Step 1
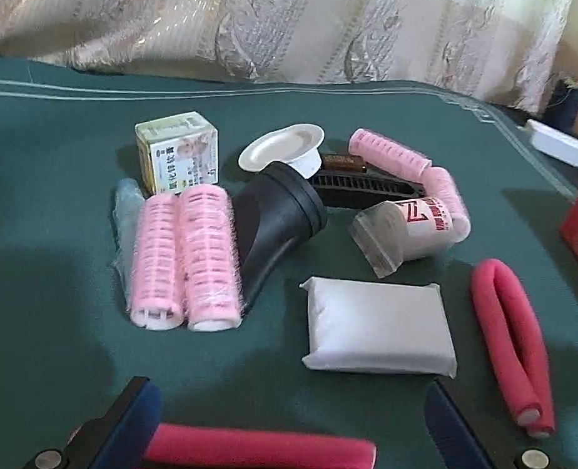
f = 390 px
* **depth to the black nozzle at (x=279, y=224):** 8.0 inches
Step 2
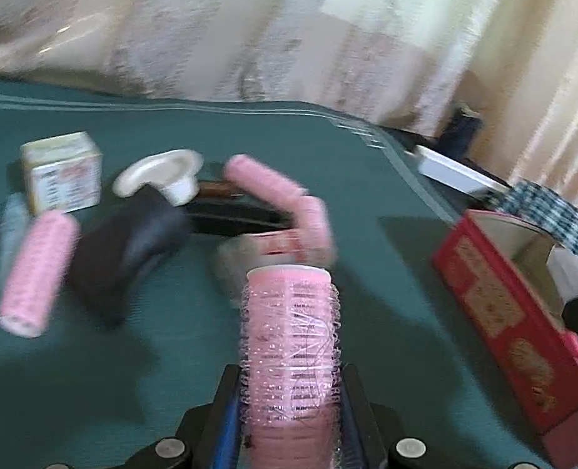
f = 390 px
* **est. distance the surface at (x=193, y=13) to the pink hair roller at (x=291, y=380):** 16.1 inches
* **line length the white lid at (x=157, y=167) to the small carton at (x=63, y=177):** 3.0 inches
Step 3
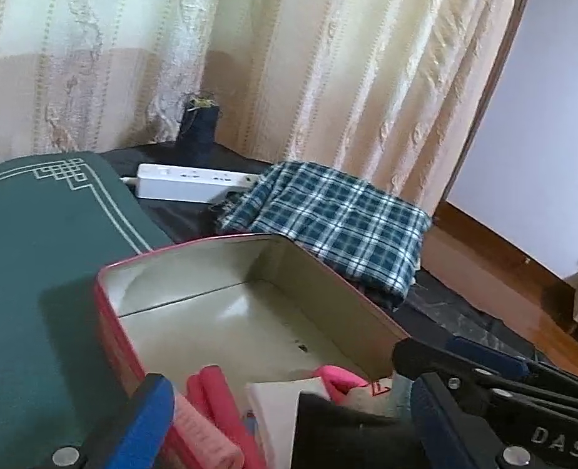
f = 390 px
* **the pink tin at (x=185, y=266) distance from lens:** 11.9 inches
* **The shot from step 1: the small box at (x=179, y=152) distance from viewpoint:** 10.1 inches
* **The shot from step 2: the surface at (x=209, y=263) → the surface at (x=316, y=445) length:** 7.2 inches
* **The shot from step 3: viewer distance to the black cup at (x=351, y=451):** 6.4 inches
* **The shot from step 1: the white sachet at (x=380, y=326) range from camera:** 6.9 inches
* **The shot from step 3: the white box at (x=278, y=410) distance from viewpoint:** 8.4 inches
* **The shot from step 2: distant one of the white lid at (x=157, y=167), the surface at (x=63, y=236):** the white lid at (x=157, y=167)
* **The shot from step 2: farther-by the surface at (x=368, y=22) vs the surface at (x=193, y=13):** 5.5 inches
